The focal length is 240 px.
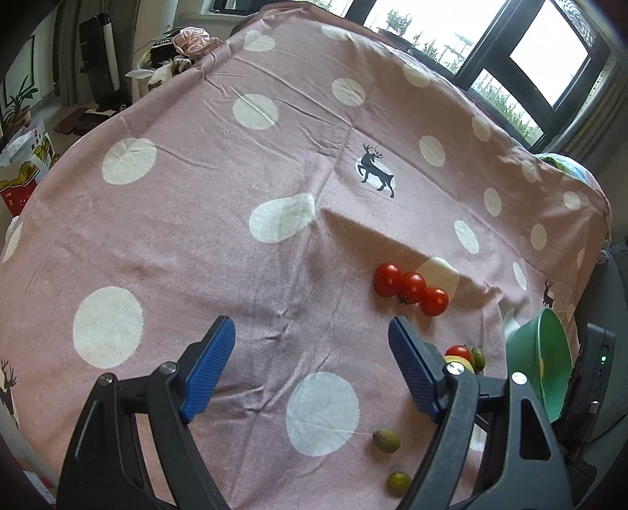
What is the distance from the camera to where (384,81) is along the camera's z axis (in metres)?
0.36

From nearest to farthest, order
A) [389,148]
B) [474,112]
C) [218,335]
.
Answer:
[218,335], [389,148], [474,112]

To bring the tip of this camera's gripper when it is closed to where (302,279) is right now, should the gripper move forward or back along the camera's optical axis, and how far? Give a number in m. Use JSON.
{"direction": "forward", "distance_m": 0.051}

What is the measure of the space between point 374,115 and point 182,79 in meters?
0.31

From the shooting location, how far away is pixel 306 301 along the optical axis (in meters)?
0.18

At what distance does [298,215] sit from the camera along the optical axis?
0.21 meters

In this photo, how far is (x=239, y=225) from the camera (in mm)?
209

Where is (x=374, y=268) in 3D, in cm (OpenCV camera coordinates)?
(5.8, 1.1, 23.2)

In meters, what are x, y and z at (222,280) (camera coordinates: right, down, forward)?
(-0.069, 0.018, 0.170)

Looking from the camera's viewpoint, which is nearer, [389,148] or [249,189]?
[249,189]

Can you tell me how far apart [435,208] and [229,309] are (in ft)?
1.08

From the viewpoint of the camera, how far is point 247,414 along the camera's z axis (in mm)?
111

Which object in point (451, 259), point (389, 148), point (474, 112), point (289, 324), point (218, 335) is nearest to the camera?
point (218, 335)

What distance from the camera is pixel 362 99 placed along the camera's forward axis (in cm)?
35.6

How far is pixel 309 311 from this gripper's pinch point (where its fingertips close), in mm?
56

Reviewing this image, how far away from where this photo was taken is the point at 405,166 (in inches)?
14.16

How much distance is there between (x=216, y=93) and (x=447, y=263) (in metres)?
0.36

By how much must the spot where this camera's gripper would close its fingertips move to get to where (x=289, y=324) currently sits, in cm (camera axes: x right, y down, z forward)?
(-1.7, 1.1, 2.8)

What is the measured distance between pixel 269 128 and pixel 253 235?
169 mm

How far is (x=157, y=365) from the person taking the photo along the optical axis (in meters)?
0.12

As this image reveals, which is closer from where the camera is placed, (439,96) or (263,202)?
(263,202)

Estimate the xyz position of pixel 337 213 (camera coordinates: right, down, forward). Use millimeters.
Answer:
(21, -41, 222)

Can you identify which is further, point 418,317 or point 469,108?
point 469,108

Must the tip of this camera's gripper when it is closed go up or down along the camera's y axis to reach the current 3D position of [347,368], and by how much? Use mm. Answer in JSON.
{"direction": "down", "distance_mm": 54}

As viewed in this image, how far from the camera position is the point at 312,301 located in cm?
19.0

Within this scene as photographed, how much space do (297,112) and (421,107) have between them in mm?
262

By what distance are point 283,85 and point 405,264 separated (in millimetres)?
313
